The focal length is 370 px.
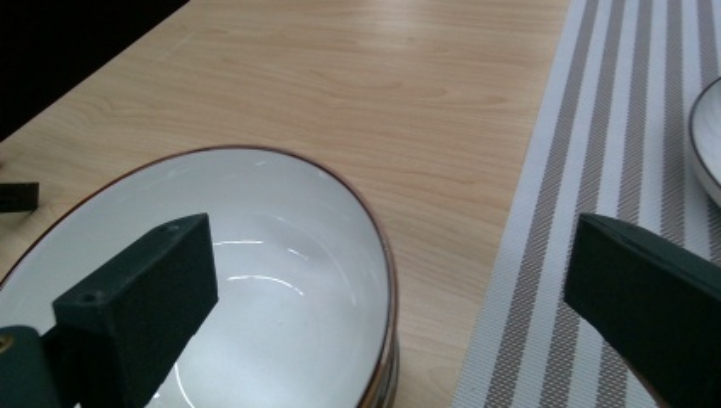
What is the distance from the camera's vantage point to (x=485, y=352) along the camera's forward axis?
19.1cm

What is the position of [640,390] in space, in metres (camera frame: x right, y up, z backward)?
(0.131, -0.087, -0.171)

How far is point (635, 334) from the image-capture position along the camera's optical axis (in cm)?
7.3

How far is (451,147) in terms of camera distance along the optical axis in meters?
0.28

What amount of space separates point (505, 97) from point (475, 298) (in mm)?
180

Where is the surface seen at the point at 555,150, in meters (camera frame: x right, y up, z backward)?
(0.140, 0.038, -0.263)

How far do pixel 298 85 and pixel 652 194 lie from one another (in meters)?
0.30

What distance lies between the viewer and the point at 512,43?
0.35m

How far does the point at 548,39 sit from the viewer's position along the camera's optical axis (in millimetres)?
344

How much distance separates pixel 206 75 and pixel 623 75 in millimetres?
399

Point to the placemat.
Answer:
(562, 255)

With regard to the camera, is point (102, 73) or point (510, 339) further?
point (102, 73)

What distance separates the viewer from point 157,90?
0.40 m

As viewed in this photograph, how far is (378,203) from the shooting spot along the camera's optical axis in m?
0.26

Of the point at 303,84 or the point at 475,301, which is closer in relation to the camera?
the point at 475,301

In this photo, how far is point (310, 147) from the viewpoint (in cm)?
30.8

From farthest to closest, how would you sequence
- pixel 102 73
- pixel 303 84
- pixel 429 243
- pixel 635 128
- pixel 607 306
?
pixel 102 73
pixel 303 84
pixel 635 128
pixel 429 243
pixel 607 306

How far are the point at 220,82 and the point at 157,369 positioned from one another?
1.241 ft
